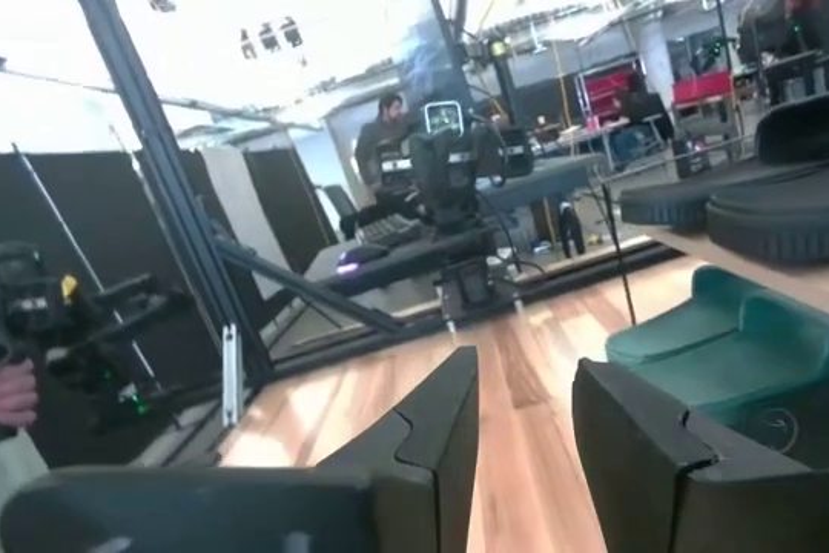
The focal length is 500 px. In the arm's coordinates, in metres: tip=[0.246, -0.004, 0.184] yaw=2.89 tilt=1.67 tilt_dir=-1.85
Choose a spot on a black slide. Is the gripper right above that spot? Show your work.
Black slide: pixel (822, 131)
Where the gripper would land: below the picture
Offset right in the picture ≈ 0.242 m
Offset up in the picture ≈ 0.265 m
Picture right, in the arm's axes = (cos(yaw), sin(yaw)) = (cos(2.89), sin(2.89)) = (-0.969, 0.249)
Picture up, in the arm's axes = (-sin(yaw), cos(yaw)) = (-0.249, -0.969)
Move = offset right * picture right + offset up * picture up = 0.242 * (-0.969, 0.249) + 0.265 * (-0.249, -0.969) = (-0.300, -0.197) m
New position = tip + move = (0.246, -0.004) + (-0.300, -0.197) = (-0.054, -0.201) m
Distance to move = sqrt((-0.300)^2 + (-0.197)^2) = 0.359 m
Lined up (within 0.02 m)? 0.359 >= 0.02, so no
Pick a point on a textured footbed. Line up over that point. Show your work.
Textured footbed: pixel (665, 205)
Where the gripper would land: below the picture
Offset right in the picture ≈ 0.121 m
Offset up in the picture ≈ 0.250 m
Picture right, in the arm's axes = (cos(yaw), sin(yaw)) = (cos(2.89), sin(2.89)) = (-0.969, 0.249)
Picture up, in the arm's axes = (-sin(yaw), cos(yaw)) = (-0.249, -0.969)
Move = offset right * picture right + offset up * picture up = 0.121 * (-0.969, 0.249) + 0.250 * (-0.249, -0.969) = (-0.179, -0.212) m
New position = tip + move = (0.246, -0.004) + (-0.179, -0.212) = (0.067, -0.216) m
Distance to move = sqrt((-0.179)^2 + (-0.212)^2) = 0.277 m
Lined up already (within 0.02 m)? 0.277 >= 0.02, so no
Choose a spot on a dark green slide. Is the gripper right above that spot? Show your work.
Dark green slide: pixel (699, 321)
Where the gripper would land: below the picture
Offset right in the picture ≈ 0.169 m
Offset up in the picture ≈ 0.357 m
Picture right, in the arm's axes = (cos(yaw), sin(yaw)) = (cos(2.89), sin(2.89)) = (-0.969, 0.249)
Picture up, in the arm's axes = (-sin(yaw), cos(yaw)) = (-0.249, -0.969)
Move = offset right * picture right + offset up * picture up = 0.169 * (-0.969, 0.249) + 0.357 * (-0.249, -0.969) = (-0.253, -0.304) m
New position = tip + move = (0.246, -0.004) + (-0.253, -0.304) = (-0.007, -0.308) m
Distance to move = sqrt((-0.253)^2 + (-0.304)^2) = 0.396 m
Lined up (within 0.02 m)? 0.396 >= 0.02, so no
